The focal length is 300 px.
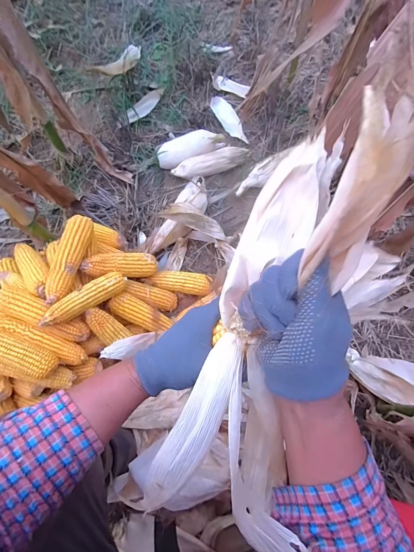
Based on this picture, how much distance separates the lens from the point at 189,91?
1.108 metres

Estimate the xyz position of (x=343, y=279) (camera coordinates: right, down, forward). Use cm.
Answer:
(10.2, 0.3, 22.1)

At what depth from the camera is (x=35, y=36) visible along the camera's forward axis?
119.3cm

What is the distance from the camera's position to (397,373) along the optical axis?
0.764 metres

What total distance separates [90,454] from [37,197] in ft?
3.105

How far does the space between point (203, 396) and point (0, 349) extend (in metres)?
0.517

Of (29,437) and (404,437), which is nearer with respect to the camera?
(29,437)

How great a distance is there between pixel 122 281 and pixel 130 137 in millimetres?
625

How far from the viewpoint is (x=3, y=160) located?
2.100 feet

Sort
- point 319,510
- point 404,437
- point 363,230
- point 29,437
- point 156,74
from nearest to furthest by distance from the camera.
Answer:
1. point 363,230
2. point 319,510
3. point 29,437
4. point 404,437
5. point 156,74

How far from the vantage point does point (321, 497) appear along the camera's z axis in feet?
0.757

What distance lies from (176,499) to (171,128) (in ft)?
3.567

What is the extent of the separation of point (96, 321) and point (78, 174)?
590 millimetres

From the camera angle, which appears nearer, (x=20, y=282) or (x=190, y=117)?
(x=20, y=282)

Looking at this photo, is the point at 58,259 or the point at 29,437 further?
the point at 58,259

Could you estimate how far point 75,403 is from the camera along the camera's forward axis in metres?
0.283

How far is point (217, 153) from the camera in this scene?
0.979 meters

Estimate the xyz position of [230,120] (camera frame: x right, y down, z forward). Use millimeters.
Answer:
(84, -556, 1054)

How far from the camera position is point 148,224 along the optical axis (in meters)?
0.922

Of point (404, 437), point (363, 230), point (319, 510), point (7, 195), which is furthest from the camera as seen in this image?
point (7, 195)

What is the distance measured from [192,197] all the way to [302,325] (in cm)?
75.3

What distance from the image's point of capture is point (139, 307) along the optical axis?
749 millimetres

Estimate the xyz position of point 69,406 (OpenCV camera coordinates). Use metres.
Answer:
(-0.131, 0.124, 0.281)
